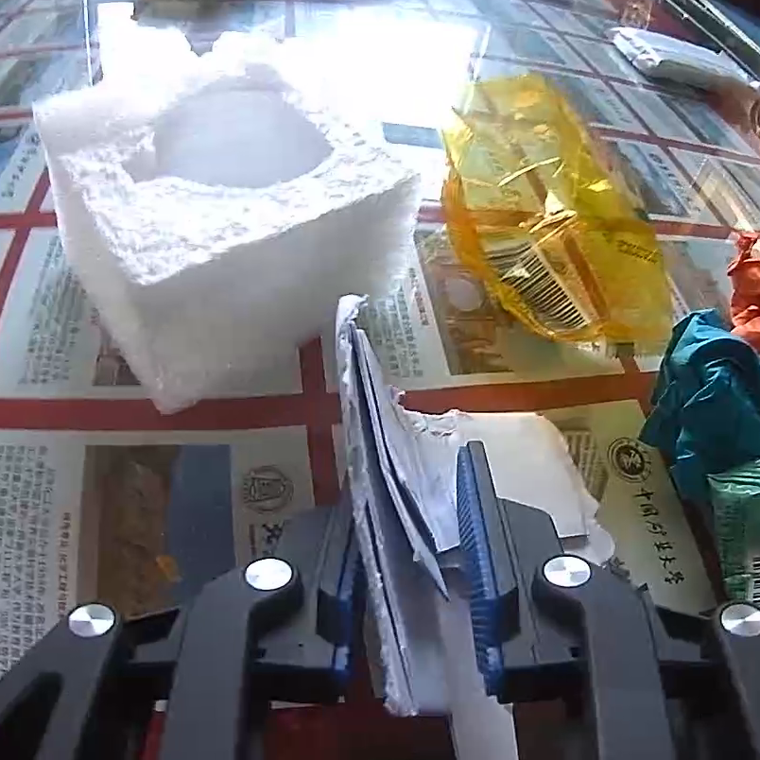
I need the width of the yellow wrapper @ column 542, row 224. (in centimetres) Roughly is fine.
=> 5 centimetres wide.
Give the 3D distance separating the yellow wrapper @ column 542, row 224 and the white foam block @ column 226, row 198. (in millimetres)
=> Just about 82 millimetres.
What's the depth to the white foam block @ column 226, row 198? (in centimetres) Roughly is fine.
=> 13 centimetres or so.
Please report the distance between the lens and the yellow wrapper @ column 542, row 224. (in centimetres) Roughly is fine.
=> Its depth is about 15 centimetres.
